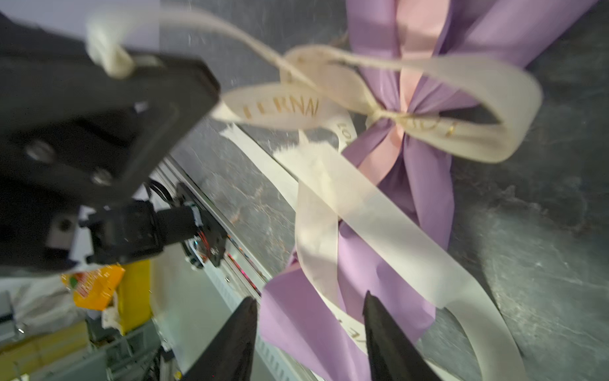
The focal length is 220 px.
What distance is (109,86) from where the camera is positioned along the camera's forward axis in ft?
0.24

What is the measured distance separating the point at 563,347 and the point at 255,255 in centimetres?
29.4

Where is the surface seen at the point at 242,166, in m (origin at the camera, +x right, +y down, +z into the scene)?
(-0.087, -0.033, 0.319)

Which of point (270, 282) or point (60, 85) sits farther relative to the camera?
point (270, 282)

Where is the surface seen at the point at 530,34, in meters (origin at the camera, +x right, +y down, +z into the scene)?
(0.087, -0.056, 0.081)

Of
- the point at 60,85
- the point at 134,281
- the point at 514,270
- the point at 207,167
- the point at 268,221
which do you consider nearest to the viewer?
the point at 60,85

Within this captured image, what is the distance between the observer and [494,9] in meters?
0.08

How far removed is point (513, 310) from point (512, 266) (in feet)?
0.09

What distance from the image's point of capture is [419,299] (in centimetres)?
12.9

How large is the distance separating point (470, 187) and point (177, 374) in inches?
32.73

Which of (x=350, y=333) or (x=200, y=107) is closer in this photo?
(x=200, y=107)

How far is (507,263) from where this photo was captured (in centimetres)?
13.6

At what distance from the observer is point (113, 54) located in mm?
67

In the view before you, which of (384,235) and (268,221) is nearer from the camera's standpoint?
(384,235)

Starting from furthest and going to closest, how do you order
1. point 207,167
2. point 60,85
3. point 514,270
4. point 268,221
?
point 207,167, point 268,221, point 514,270, point 60,85

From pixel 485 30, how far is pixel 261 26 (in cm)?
24.6

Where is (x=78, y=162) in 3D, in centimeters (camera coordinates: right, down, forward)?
(-9.4, -1.1, 9.5)

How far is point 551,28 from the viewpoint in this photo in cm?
7.9

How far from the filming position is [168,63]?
7.8cm

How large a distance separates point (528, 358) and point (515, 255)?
59 millimetres

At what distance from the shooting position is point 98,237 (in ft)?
1.03

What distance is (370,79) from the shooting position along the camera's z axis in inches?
5.24

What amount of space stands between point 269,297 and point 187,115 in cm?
11.2
